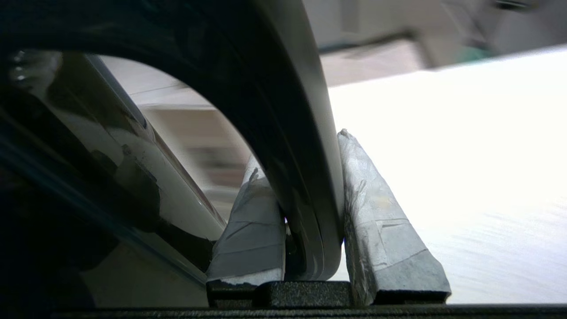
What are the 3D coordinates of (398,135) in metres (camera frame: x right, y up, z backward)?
(0.142, 0.032, -0.359)

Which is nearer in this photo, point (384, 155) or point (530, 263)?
point (530, 263)

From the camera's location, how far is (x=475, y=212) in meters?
0.287

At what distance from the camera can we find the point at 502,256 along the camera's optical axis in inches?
10.33

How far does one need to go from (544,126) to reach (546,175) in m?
0.067

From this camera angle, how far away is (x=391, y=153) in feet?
1.139

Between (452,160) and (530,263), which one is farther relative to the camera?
(452,160)

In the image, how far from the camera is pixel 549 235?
26.2 centimetres

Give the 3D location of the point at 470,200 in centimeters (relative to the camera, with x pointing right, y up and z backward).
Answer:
(19.3, -4.1, -29.5)

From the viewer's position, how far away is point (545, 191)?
0.281 meters

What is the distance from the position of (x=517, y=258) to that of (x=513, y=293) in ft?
0.103

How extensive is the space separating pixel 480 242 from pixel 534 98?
0.207 m

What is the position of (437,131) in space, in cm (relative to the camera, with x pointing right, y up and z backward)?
(18.5, 3.6, -34.5)

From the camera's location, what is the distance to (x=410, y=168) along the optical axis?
329 millimetres

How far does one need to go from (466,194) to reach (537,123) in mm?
127

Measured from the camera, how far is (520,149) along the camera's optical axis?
0.308 metres

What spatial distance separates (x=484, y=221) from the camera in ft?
0.922

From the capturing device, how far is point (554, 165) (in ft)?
0.957

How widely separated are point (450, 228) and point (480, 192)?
5.4 cm

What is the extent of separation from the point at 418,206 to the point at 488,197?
0.069 metres
